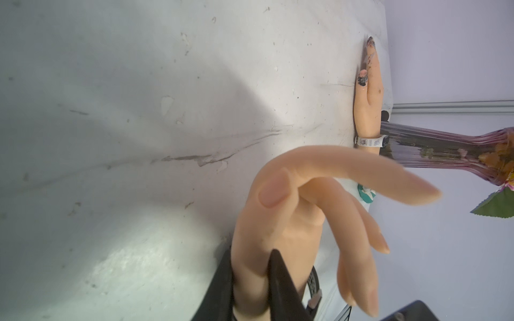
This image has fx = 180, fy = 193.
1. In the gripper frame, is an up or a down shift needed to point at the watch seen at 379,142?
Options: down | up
down
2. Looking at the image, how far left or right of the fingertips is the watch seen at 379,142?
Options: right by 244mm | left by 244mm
right by 244mm
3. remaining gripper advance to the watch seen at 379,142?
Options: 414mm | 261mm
261mm
